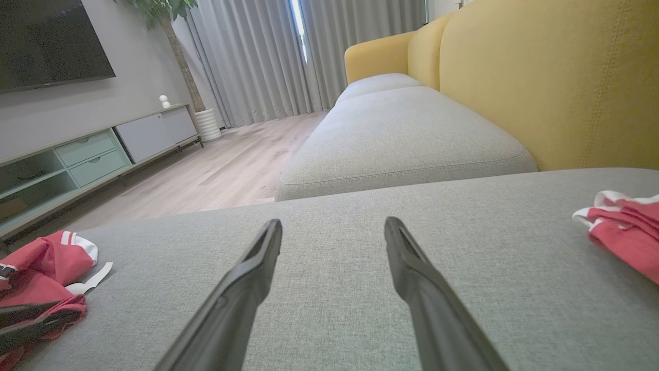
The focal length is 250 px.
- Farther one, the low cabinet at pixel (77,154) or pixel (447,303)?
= low cabinet at pixel (77,154)
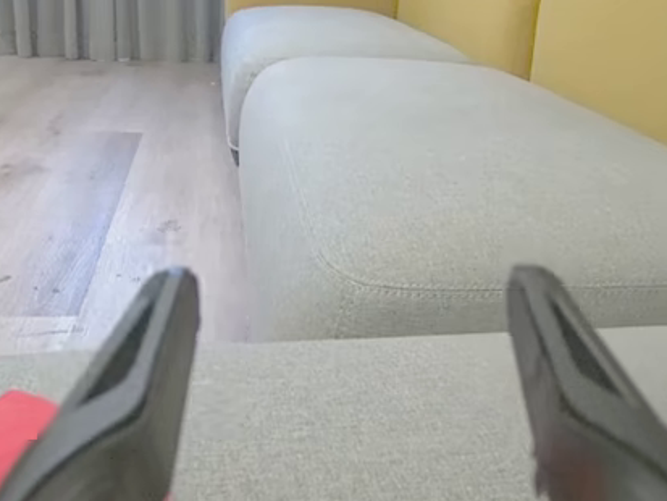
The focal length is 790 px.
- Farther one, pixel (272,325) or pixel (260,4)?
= pixel (260,4)
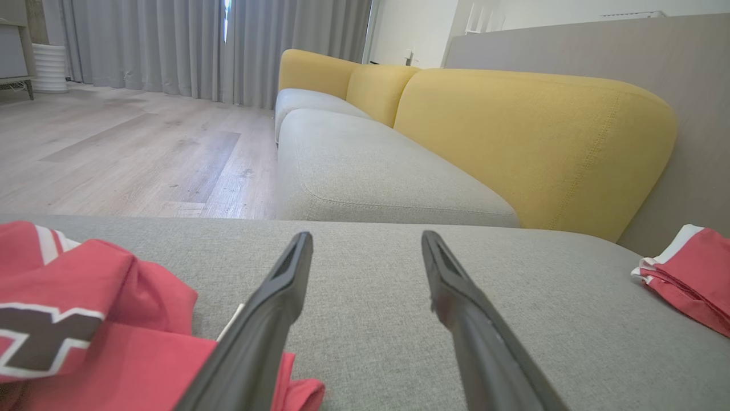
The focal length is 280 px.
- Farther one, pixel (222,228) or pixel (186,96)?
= pixel (186,96)
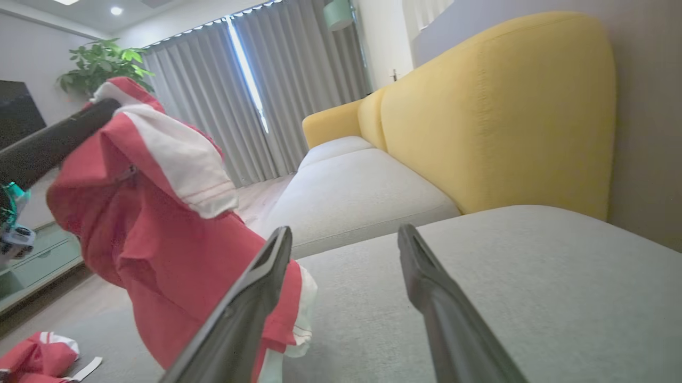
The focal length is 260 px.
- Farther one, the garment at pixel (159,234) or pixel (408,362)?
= pixel (408,362)
